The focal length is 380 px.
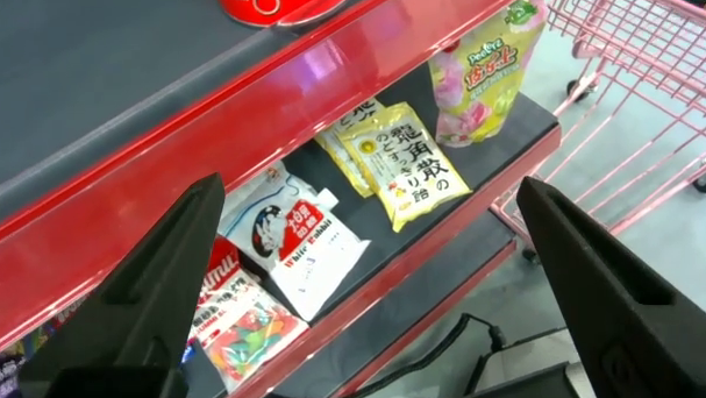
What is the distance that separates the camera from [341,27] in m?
0.171

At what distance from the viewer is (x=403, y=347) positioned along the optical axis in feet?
2.971

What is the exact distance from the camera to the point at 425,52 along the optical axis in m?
0.199

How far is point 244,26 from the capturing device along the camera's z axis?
6.58 inches

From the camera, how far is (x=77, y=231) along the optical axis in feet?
0.474

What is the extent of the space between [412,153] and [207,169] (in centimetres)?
46.5

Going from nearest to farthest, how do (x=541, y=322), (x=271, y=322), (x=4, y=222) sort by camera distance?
(x=4, y=222) → (x=271, y=322) → (x=541, y=322)

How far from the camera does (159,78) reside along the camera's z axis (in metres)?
0.157

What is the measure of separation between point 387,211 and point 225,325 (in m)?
0.273

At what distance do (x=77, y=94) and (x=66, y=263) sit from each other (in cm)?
7.1

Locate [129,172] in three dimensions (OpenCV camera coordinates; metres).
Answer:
(-0.087, -0.010, 0.147)

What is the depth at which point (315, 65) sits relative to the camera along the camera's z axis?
170 millimetres

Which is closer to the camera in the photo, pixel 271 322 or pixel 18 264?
pixel 18 264

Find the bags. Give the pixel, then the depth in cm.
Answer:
[409,164], 58.6 cm

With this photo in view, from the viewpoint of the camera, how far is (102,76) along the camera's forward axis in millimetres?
164

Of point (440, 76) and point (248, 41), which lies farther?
point (440, 76)

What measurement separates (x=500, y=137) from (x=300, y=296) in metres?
0.403

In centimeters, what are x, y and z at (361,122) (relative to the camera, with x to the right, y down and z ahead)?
(1.3, -12.4, 63.1)
